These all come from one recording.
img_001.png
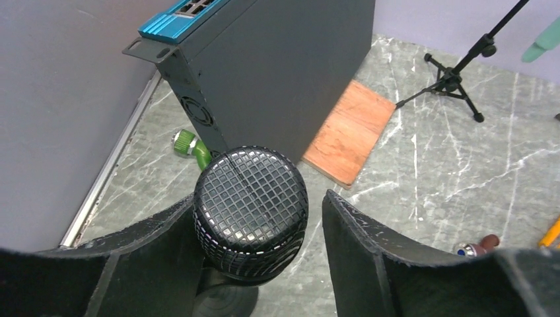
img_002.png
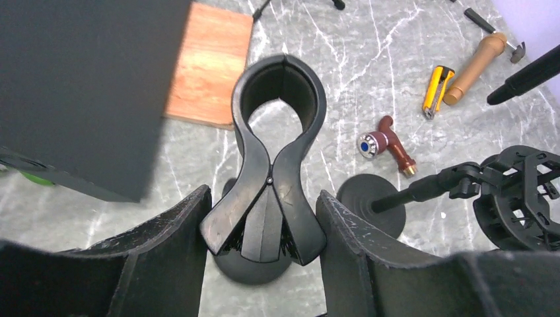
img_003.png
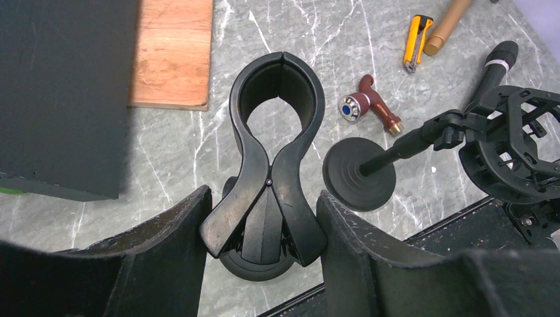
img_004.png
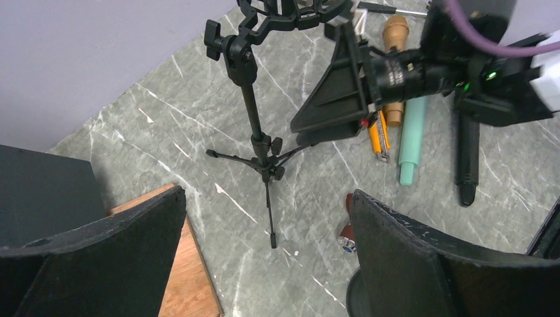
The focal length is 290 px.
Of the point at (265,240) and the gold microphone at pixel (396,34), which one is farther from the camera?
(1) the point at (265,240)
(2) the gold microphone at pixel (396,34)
2
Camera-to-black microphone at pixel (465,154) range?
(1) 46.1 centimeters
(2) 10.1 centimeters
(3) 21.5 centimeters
1
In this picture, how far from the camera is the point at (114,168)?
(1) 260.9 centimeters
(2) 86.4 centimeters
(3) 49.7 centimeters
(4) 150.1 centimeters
3
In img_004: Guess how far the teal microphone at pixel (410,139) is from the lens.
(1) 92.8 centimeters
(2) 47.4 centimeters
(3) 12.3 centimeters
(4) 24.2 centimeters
2
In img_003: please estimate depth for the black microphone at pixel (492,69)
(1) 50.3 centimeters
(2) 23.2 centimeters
1
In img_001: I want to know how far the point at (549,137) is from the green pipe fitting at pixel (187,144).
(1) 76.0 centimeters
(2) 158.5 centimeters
1
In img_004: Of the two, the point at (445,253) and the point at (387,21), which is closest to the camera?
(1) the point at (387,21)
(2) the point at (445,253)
2
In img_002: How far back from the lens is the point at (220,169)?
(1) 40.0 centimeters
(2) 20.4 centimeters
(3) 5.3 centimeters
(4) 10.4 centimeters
1
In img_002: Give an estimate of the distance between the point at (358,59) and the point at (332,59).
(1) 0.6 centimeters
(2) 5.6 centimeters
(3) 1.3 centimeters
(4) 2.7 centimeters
2
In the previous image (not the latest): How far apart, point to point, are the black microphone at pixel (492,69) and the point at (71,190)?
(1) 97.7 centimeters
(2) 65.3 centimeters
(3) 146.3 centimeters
2
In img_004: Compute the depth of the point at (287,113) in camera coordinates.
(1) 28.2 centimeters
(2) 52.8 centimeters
2
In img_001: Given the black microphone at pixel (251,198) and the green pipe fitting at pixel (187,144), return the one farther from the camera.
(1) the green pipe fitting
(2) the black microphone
1
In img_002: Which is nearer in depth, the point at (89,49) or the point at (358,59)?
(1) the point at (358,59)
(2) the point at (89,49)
2
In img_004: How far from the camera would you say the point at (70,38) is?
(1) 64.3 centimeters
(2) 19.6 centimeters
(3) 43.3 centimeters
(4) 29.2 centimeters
3
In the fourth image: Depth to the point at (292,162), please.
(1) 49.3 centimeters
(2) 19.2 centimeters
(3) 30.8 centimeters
1
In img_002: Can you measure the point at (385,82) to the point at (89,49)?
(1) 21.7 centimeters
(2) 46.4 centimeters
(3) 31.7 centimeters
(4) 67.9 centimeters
2
